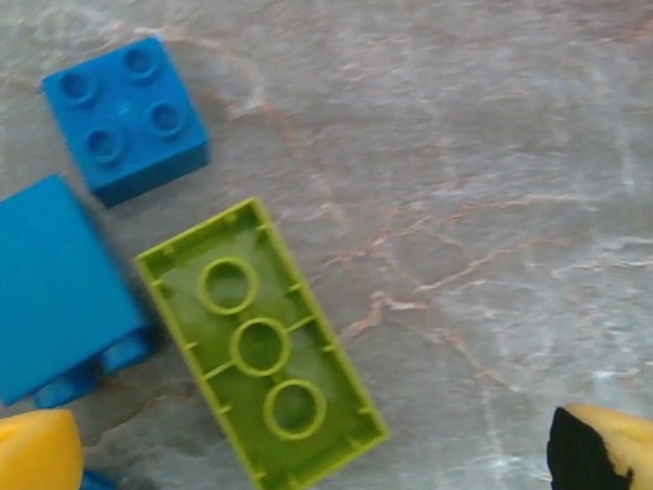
Distance from the jaw tips to the smooth-sided blue plastic brick @ column 122, row 106 along the approach axis? 7.1 cm
Distance from the jaw tips to the blue lego @ column 33, row 287 along the approach axis? 3.2 cm
Distance from the jaw tips to the lime green brick @ column 290, row 403 along the approach axis? 3.4 cm
